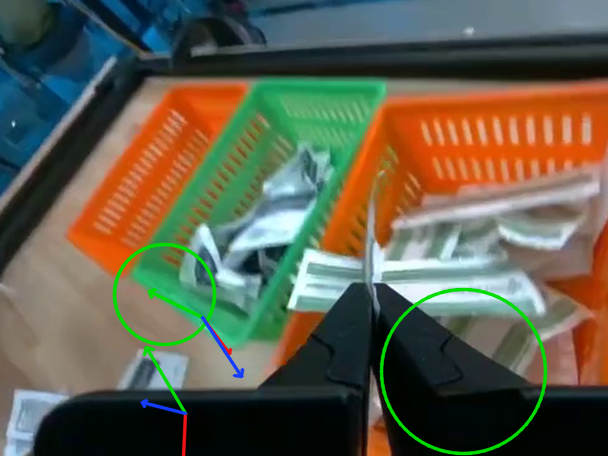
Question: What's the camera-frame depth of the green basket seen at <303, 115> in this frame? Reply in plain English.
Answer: Maybe 273 millimetres.

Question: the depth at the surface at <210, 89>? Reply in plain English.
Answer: Roughly 317 millimetres.

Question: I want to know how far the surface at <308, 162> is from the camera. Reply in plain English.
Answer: Roughly 285 millimetres from the viewpoint.

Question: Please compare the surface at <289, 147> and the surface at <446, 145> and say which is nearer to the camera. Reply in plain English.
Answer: The surface at <446, 145> is closest.

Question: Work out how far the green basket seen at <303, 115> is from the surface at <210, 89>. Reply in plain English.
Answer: They're about 89 millimetres apart.

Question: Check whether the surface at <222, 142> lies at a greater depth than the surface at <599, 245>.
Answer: Yep.

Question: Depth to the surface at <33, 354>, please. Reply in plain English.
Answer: Close to 377 millimetres.

